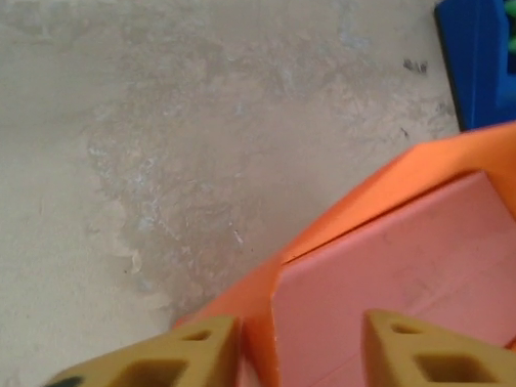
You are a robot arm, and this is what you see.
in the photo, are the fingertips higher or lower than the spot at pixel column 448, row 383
higher
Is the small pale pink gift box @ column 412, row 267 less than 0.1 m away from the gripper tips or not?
yes
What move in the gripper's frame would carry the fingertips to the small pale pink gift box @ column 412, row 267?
0.044 m to the right, then 0.025 m down, then 0.055 m forward
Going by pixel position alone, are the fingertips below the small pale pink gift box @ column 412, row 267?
yes
